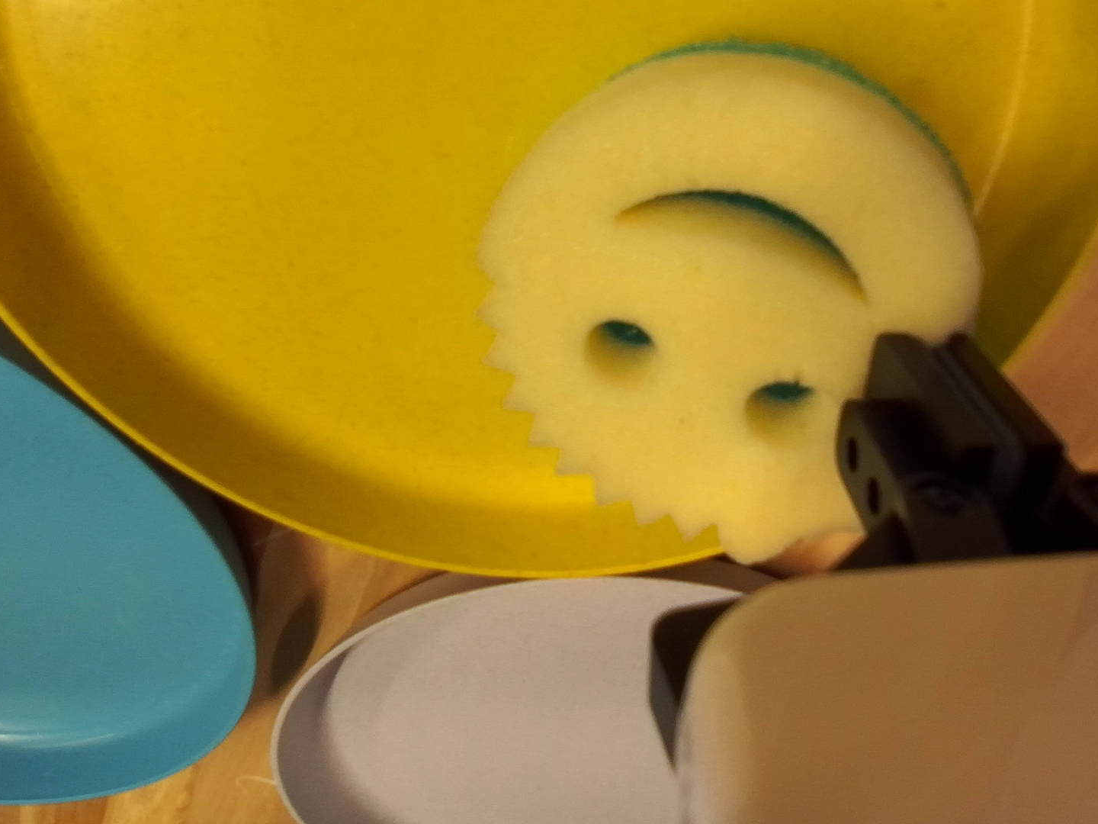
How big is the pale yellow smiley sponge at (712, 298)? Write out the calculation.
True size ~ 10.2 cm
Edges: (606, 503), (830, 71)
Size in pixels = sqrt((830 - 606)**2 + (503 - 71)**2) = 487 px
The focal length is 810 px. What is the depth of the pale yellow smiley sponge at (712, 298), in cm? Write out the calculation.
Depth = focal length * true size / size in pixels = 810 * 10.2 / 487 = 17.0 cm
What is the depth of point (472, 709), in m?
0.319
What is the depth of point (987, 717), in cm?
6.5
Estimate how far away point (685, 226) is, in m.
0.150
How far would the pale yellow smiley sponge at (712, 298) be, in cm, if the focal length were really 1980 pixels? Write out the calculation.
Depth = focal length * true size / size in pixels = 1980 * 10.2 / 487 = 41.5 cm
